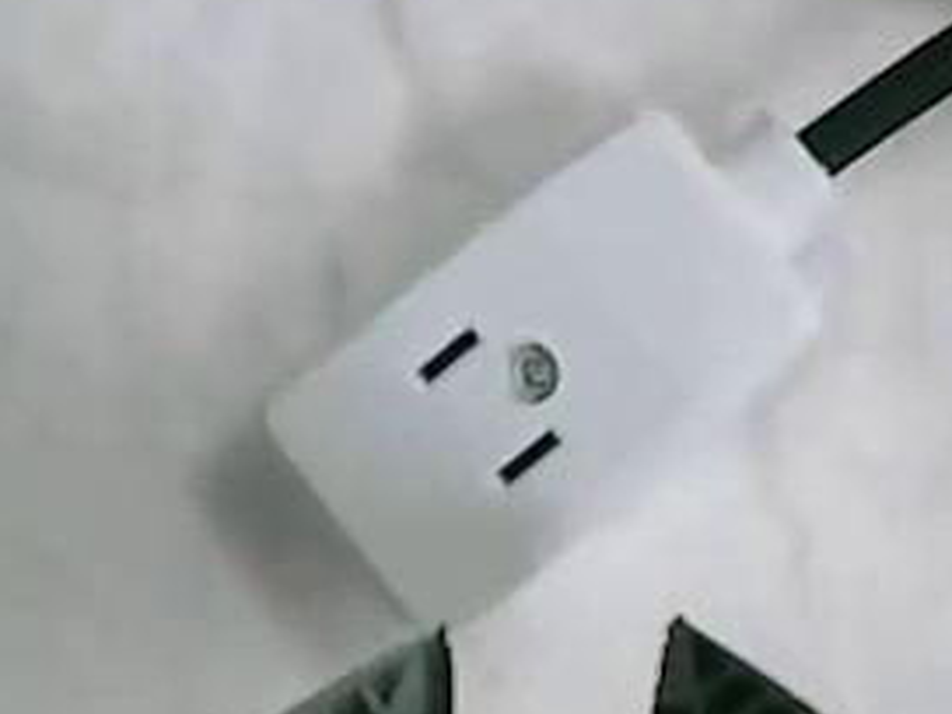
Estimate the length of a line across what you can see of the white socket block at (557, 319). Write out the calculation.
Real size ≈ 2.4 cm
Edge pixels: (486, 227), (666, 460)
Apparent size = √((666 - 486)² + (460 - 227)²) = 294 px
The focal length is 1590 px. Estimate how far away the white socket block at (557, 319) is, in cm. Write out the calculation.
Depth = focal length × real size / apparent size = 1590 × 2.4 / 294 = 13.0 cm
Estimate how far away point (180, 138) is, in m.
0.15
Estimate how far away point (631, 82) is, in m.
0.14
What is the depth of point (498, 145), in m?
0.15
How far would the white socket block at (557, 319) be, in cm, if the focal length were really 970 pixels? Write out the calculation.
Depth = focal length × real size / apparent size = 970 × 2.4 / 294 = 7.9 cm
